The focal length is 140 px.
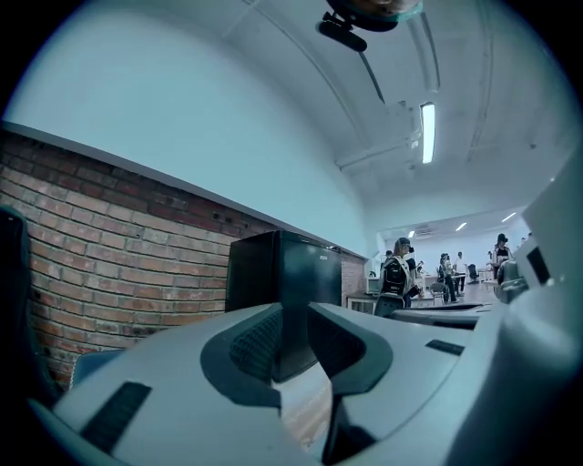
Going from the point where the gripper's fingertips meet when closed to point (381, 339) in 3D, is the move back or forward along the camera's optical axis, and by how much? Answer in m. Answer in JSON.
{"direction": "back", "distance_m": 0.064}

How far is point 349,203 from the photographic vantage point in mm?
2208

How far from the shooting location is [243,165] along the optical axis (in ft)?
2.362

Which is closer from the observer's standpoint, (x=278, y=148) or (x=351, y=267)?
(x=278, y=148)

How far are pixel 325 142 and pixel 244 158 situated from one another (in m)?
1.708

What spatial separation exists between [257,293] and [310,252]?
224 millimetres

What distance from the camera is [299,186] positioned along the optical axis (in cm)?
113.2

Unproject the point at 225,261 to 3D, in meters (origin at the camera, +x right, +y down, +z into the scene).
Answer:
(-0.365, 0.152, 0.702)

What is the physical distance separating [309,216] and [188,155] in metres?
0.955

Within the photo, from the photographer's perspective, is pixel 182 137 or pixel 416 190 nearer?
pixel 182 137

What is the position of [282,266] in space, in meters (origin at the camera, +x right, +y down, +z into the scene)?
(-0.028, 0.093, 0.389)

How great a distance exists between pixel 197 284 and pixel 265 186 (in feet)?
2.210

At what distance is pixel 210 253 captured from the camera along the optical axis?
0.649m

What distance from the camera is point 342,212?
6.210 feet

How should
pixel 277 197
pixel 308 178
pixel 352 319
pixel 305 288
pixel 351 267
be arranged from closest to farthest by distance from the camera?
pixel 352 319 < pixel 305 288 < pixel 277 197 < pixel 308 178 < pixel 351 267

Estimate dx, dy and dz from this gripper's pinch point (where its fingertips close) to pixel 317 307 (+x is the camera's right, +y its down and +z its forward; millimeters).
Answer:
(12, 5, -9)

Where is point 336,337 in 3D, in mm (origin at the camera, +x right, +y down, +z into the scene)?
(27, 63, 70)

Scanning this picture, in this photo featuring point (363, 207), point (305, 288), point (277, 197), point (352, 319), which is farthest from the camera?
point (363, 207)

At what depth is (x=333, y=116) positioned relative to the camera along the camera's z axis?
161.9 centimetres

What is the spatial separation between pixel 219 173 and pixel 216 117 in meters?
0.375

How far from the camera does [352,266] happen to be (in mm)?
2286

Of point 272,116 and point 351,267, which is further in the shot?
point 351,267

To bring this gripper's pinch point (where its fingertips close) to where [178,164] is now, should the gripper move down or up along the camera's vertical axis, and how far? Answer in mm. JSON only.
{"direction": "up", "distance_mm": 349}

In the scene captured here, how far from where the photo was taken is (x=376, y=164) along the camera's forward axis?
228.6 centimetres

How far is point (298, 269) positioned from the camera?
1.393ft

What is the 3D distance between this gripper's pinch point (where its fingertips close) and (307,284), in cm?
35.7

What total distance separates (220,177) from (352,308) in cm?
227.2
